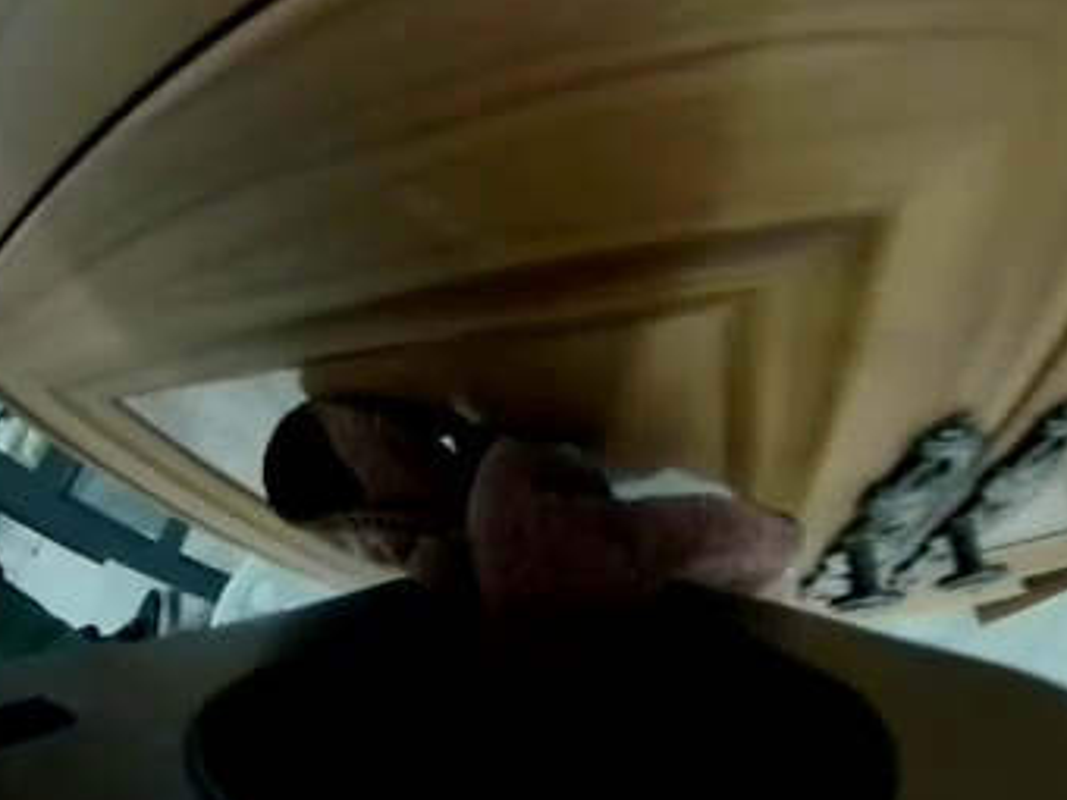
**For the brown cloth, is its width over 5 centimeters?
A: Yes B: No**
B

